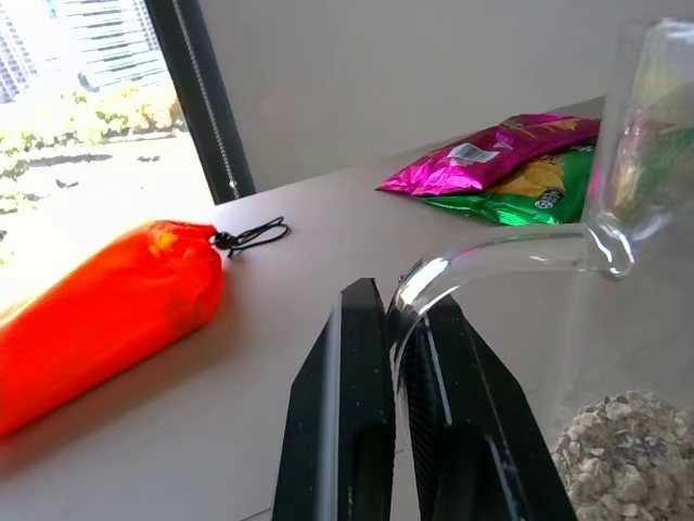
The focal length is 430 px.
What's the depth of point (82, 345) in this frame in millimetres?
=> 246 millimeters
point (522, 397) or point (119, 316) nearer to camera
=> Point (522, 397)
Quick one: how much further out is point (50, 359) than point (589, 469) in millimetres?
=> 121 millimeters
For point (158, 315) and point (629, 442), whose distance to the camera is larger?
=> Point (158, 315)
